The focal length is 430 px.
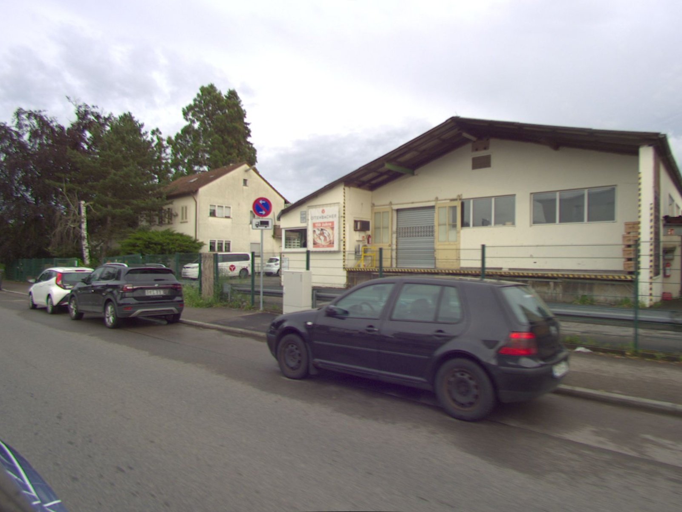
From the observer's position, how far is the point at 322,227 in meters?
21.1

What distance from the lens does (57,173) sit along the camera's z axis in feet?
119

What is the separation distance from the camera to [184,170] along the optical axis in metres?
49.8

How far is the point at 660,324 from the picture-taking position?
21.3ft

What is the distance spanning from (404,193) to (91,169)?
2443 centimetres

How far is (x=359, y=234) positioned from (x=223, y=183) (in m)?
18.4

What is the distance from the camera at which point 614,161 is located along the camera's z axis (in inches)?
573

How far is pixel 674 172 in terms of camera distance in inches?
631

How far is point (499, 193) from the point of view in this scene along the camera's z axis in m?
17.3

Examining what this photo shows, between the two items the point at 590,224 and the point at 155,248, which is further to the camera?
the point at 155,248

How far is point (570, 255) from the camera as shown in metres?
15.5

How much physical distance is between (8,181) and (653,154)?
38.4 metres

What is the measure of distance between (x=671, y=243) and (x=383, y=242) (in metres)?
11.6

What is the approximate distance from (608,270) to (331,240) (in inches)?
456

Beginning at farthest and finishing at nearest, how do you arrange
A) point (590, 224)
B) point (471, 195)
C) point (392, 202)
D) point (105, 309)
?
1. point (392, 202)
2. point (471, 195)
3. point (590, 224)
4. point (105, 309)

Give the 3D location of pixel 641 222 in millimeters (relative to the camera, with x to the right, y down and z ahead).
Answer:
(9586, -1046, 13243)

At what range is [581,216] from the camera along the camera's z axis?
15368mm

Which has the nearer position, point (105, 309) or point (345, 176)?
point (105, 309)

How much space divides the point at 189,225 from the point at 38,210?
34.6 ft

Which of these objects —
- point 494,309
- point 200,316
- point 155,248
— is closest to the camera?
point 494,309

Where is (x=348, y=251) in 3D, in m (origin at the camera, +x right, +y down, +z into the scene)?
(0.40, -0.24, 20.51)

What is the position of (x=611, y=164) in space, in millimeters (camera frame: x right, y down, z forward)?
(9492, -3107, 14594)

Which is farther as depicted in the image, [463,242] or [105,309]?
[463,242]
